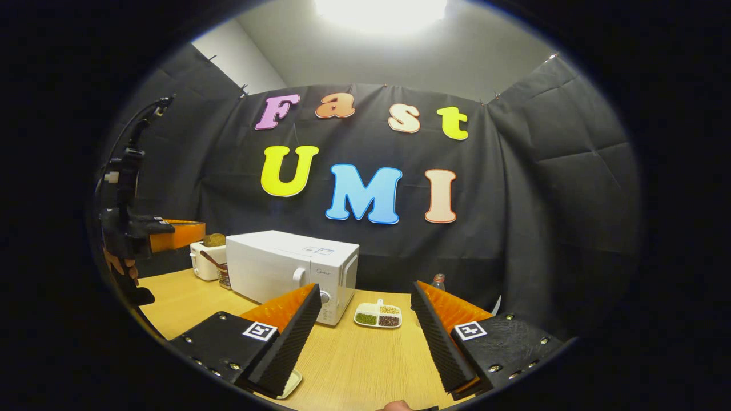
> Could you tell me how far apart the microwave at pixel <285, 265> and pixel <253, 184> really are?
Between the microwave at pixel <285, 265> and pixel <253, 184>, the distance is 69.8 cm.
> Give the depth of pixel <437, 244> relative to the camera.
The camera depth at pixel <437, 244> is 79.7 cm.
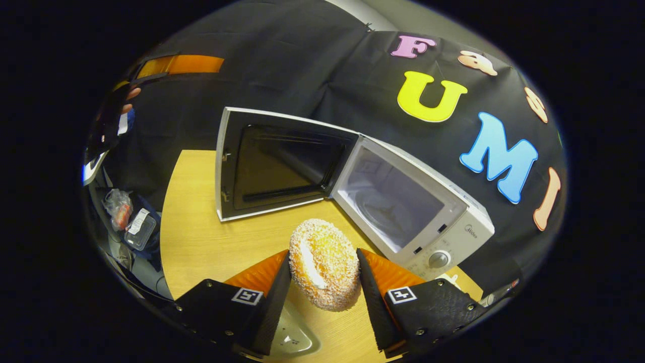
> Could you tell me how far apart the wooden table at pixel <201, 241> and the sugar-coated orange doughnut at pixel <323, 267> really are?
Between the wooden table at pixel <201, 241> and the sugar-coated orange doughnut at pixel <323, 267>, the distance is 24.5 cm.
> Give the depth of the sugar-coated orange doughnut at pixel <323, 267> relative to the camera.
The camera depth at the sugar-coated orange doughnut at pixel <323, 267> is 10.7 cm.
